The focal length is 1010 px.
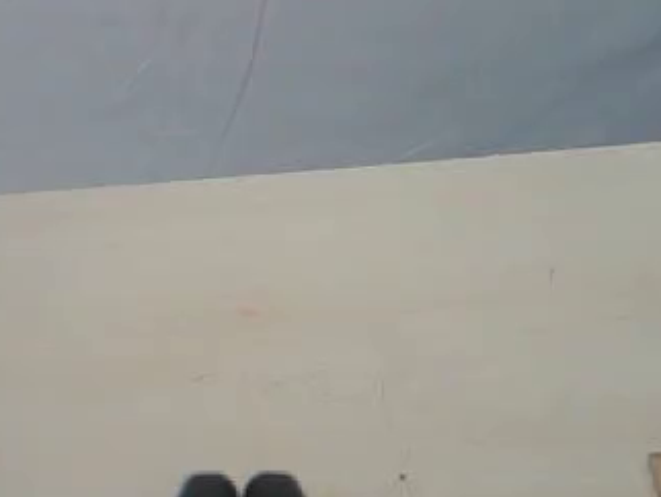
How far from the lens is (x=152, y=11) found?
2.590ft

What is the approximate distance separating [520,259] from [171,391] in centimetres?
21.6

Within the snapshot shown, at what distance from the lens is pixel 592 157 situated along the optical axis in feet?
2.30

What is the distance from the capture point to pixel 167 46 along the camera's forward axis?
800mm

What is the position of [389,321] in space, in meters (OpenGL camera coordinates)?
(0.030, -0.038, -0.525)

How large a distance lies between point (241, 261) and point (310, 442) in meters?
0.18

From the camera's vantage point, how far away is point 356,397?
46.8 centimetres

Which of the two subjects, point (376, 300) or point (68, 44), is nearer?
point (376, 300)

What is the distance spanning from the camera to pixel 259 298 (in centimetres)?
55.2

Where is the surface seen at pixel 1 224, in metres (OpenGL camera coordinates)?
(-0.219, 0.016, -0.656)

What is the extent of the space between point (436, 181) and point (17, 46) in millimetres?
355

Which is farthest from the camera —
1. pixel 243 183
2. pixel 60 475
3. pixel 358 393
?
pixel 243 183

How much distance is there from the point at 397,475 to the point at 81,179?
494 mm

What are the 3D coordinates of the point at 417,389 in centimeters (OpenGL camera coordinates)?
(4.0, -6.5, -47.1)

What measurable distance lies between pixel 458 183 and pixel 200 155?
0.825 feet

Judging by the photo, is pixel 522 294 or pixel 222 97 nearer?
pixel 522 294

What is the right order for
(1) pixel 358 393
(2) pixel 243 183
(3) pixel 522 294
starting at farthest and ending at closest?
(2) pixel 243 183 > (3) pixel 522 294 > (1) pixel 358 393

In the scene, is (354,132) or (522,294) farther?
(354,132)

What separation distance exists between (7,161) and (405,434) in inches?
19.66

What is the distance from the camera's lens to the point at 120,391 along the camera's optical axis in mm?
479

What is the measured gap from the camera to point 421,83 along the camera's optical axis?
32.73 inches

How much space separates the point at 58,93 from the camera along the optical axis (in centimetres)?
80.2

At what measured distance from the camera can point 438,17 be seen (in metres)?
0.81
